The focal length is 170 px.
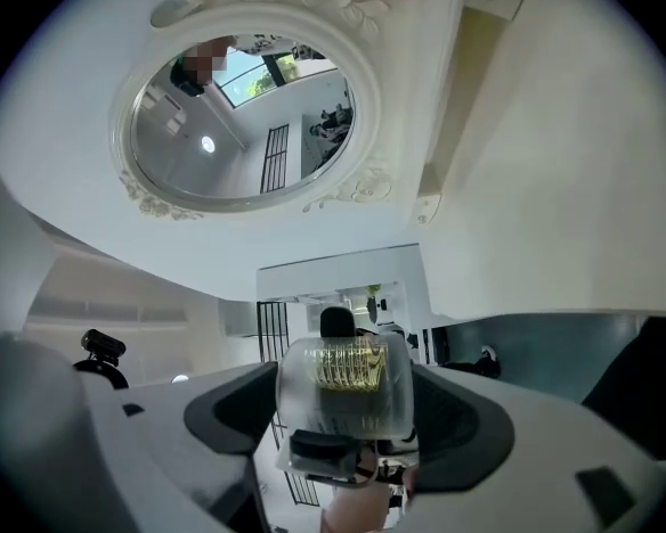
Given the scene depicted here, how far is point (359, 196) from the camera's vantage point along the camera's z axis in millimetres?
520

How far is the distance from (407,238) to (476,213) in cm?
75.6

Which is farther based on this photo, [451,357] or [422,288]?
[451,357]

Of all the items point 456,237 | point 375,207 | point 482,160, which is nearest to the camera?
point 482,160

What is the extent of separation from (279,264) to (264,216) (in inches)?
30.87

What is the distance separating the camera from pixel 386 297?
235.8 centimetres

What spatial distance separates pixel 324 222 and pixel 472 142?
0.56 meters

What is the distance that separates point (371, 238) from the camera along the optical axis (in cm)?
93.9

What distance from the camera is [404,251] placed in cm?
112.5

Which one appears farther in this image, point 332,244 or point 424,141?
point 332,244

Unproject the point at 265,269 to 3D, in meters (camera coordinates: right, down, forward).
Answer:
(-0.576, 0.021, 1.412)

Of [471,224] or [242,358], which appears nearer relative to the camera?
[471,224]

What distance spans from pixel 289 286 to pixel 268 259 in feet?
0.99

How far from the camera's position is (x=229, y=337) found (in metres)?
3.98

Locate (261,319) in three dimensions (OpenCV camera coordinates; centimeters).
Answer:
(-168.7, 123.5, 378.9)

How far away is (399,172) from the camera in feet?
1.40

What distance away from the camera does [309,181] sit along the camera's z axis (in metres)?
0.49

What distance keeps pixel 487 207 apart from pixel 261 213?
0.62m

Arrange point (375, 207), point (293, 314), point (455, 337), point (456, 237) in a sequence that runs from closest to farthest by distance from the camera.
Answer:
1. point (456, 237)
2. point (375, 207)
3. point (455, 337)
4. point (293, 314)

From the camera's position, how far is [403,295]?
1.15 m

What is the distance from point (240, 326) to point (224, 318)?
58.8 cm

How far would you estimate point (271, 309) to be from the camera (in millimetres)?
3721

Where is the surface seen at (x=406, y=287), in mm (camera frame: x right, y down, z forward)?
(490, 138, 1084)
